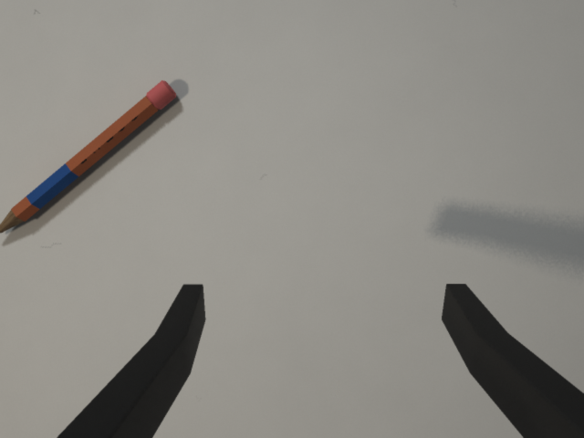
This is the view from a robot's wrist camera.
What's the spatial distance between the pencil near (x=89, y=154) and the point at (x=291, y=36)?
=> Around 112 millimeters.
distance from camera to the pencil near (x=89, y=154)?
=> Around 232 millimeters.
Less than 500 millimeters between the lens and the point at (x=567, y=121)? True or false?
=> True.
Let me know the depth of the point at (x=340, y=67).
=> Around 228 millimeters.
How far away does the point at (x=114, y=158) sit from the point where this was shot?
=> Around 240 millimeters.
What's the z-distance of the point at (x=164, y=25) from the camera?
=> Around 242 millimeters.
